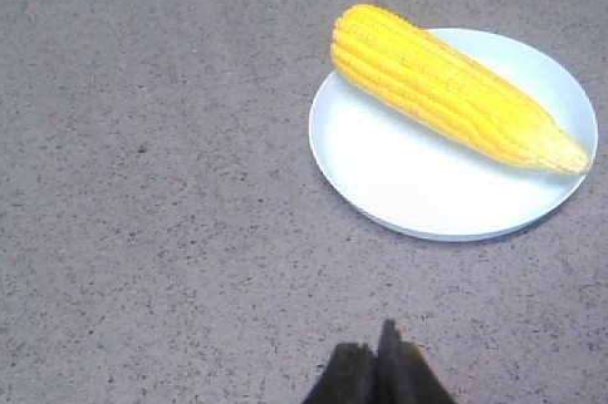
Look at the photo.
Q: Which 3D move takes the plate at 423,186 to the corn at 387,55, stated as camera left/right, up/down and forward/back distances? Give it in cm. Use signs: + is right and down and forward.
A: [-2.3, -8.0, -0.2]
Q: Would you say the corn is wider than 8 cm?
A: No.
